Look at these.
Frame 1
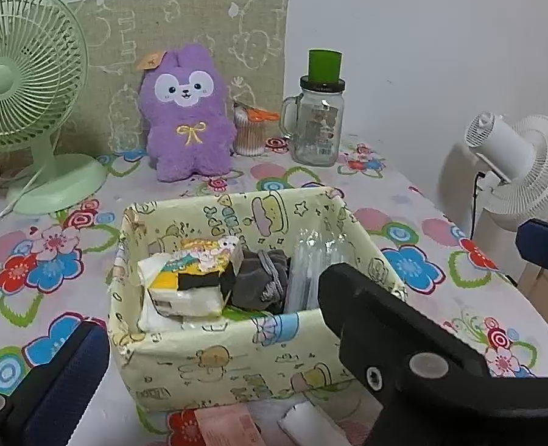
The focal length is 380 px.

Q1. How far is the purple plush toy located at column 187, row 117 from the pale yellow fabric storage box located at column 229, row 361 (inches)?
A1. 15.9

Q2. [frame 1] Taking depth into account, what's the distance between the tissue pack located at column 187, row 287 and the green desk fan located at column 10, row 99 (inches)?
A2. 12.7

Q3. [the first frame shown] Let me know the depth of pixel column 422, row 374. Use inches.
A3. 2.2

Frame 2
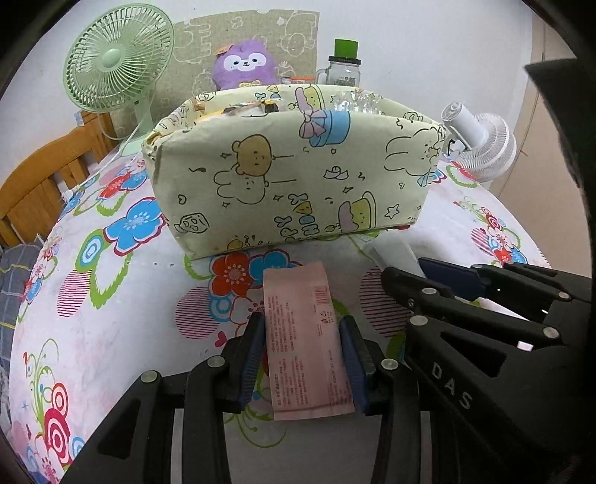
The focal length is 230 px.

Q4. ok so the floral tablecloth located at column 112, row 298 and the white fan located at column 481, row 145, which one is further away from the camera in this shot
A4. white fan

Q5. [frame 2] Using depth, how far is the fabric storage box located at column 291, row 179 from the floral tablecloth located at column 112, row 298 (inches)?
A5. 6.6

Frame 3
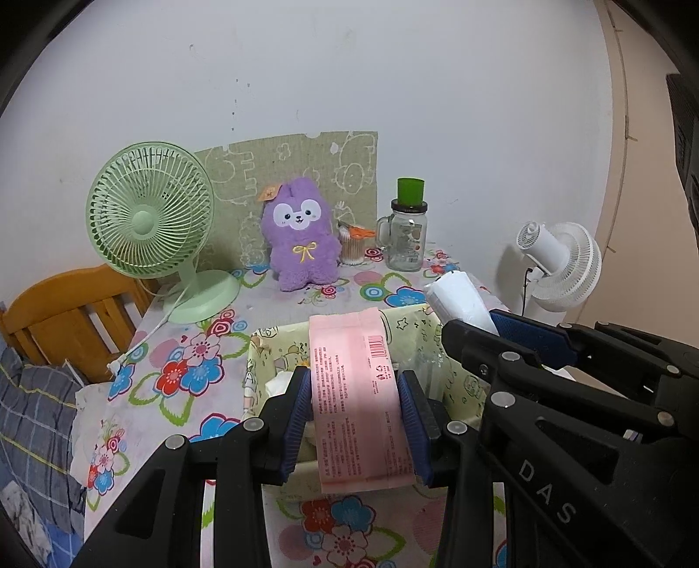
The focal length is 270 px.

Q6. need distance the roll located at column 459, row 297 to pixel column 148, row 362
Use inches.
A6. 18.0

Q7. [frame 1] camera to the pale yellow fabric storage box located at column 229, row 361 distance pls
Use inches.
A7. 8.6

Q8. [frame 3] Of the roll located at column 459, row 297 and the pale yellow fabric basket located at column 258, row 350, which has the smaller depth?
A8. roll

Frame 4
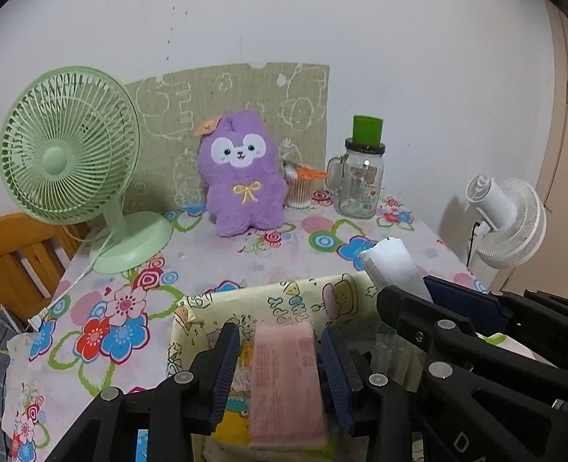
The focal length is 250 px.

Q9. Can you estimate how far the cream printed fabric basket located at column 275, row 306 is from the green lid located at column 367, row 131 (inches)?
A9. 13.1

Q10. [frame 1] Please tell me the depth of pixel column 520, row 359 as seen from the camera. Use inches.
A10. 11.7

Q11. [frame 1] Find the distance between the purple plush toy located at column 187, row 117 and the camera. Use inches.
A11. 20.7

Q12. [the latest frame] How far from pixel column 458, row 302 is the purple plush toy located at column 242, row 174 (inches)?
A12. 13.7

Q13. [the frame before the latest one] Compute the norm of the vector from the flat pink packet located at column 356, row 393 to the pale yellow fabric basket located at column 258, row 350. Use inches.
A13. 6.6

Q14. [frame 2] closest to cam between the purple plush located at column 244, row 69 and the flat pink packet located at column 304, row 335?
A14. flat pink packet

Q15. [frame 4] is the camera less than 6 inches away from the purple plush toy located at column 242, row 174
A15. No.

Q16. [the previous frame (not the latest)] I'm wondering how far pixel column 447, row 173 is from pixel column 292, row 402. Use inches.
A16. 26.2

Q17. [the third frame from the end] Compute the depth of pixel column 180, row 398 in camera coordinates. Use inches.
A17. 2.5

